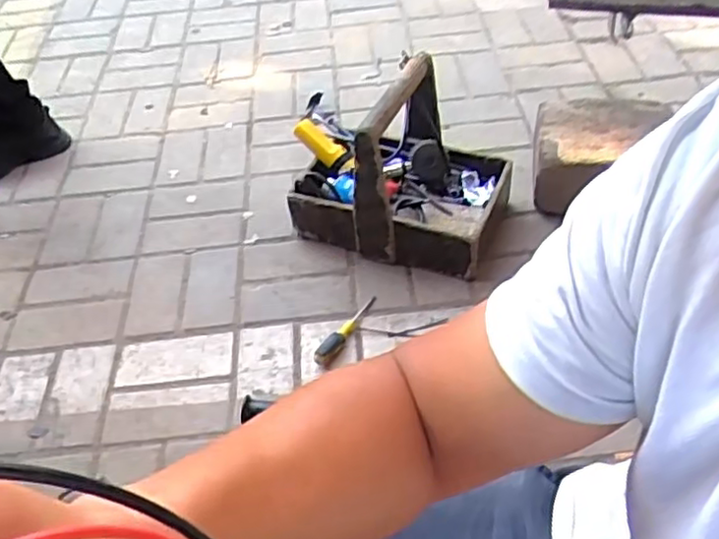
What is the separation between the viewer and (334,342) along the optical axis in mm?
1087

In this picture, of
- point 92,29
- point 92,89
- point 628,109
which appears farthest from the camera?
point 92,29

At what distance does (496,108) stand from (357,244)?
533 mm

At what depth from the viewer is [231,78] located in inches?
67.39

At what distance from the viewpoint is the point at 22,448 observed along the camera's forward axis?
1.015 metres

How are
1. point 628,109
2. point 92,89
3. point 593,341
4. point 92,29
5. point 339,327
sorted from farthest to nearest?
point 92,29 > point 92,89 > point 628,109 > point 339,327 > point 593,341

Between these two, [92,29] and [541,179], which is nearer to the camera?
[541,179]

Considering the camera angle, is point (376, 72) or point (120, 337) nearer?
point (120, 337)

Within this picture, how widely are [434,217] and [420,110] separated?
8.77 inches

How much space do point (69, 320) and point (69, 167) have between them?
18.22 inches

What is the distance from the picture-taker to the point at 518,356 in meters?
0.336

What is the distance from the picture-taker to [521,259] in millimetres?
1203

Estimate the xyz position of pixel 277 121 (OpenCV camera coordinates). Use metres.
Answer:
(-0.189, -0.342, 1.588)

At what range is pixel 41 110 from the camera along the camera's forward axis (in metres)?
1.447

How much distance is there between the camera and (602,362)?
1.023 feet

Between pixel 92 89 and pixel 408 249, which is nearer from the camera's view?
pixel 408 249

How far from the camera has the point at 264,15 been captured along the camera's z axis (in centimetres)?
200.4

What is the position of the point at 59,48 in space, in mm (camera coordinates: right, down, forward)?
(-813, -599, 1859)

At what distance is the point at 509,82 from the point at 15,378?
1.210m

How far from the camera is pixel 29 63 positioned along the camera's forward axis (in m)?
1.764

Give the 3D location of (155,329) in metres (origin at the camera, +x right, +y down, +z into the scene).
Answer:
(-0.339, 0.101, 1.143)

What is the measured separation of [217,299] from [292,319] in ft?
0.471

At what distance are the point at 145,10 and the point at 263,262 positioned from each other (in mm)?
1198
